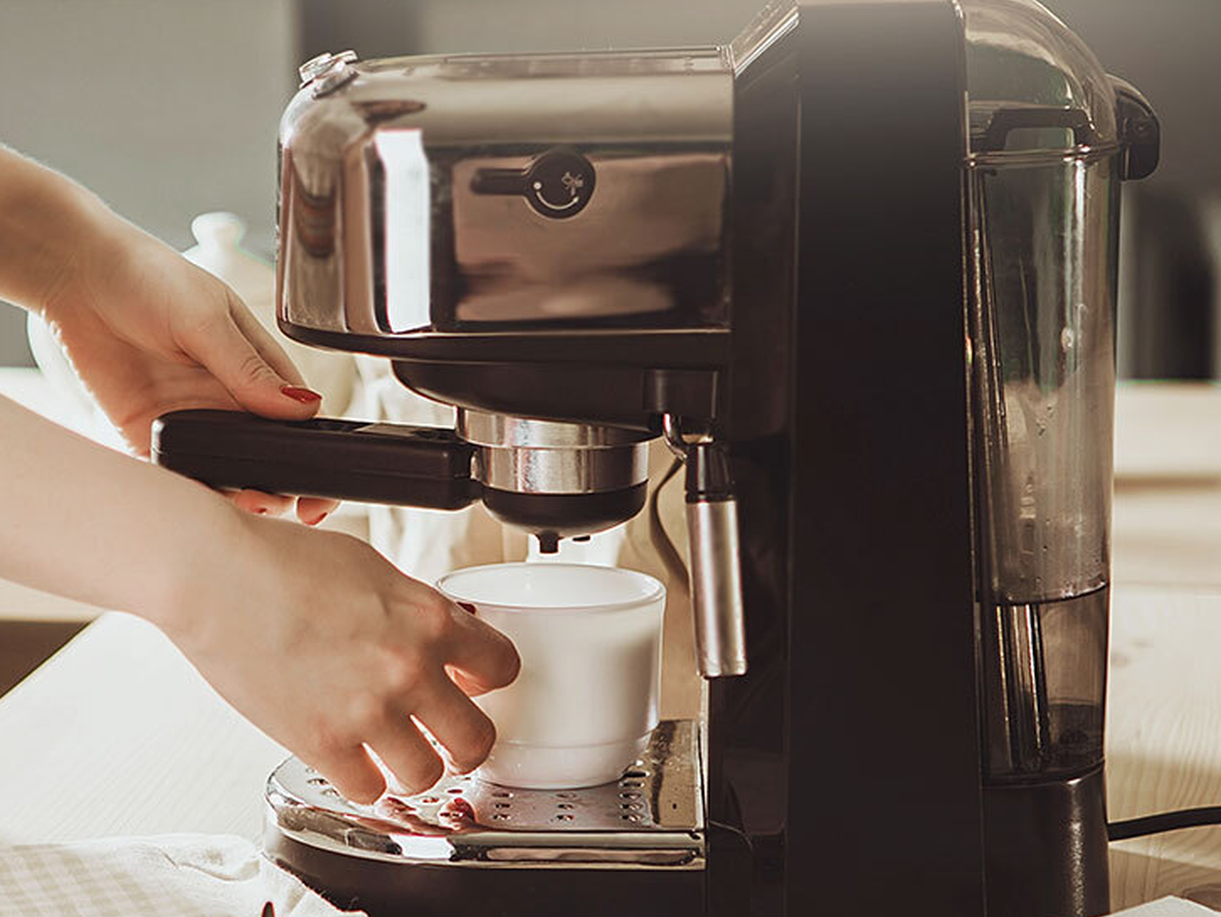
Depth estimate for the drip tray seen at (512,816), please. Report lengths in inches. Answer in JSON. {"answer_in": 43.9}
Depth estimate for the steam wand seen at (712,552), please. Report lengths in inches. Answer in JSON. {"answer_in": 42.3}
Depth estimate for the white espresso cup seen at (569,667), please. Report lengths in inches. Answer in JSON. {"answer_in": 43.9}
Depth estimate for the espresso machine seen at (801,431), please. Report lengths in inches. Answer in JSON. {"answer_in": 42.2}
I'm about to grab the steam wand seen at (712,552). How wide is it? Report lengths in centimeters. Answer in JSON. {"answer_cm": 1.8}
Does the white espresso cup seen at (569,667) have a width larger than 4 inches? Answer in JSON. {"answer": false}
